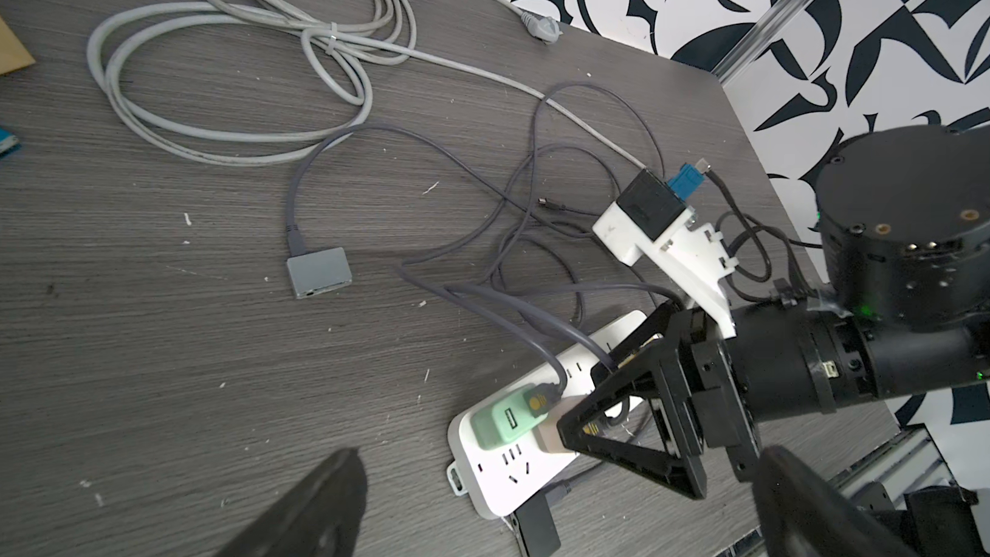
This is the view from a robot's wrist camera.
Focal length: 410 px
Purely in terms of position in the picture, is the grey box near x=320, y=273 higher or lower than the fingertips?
higher
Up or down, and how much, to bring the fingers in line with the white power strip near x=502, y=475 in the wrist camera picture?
18 centimetres down
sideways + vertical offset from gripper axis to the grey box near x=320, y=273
18 centimetres left / 7 centimetres down
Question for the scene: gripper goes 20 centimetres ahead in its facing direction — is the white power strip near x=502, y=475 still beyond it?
no
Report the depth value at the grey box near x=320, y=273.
31 centimetres
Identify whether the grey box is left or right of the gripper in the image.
left
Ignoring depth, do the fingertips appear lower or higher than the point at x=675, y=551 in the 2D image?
higher
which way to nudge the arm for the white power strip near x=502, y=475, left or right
left
